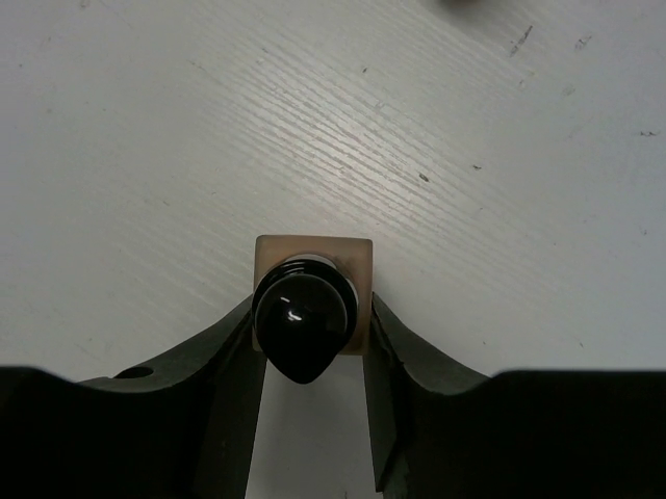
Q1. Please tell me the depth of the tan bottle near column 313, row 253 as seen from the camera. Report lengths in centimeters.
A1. Approximately 11.5 centimetres.

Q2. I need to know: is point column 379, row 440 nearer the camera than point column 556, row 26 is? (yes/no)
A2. Yes.

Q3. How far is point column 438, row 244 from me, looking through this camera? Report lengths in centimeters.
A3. Approximately 16.8 centimetres.

